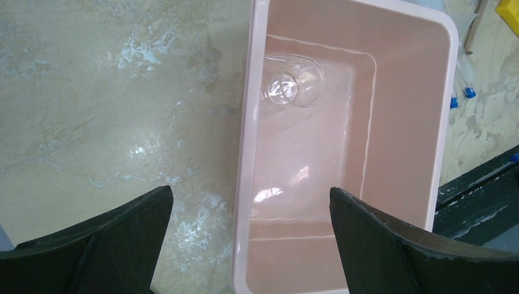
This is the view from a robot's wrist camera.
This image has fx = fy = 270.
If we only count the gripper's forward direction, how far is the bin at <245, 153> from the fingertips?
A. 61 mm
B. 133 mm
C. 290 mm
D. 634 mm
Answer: A
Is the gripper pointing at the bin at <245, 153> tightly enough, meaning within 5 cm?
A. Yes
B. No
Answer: A
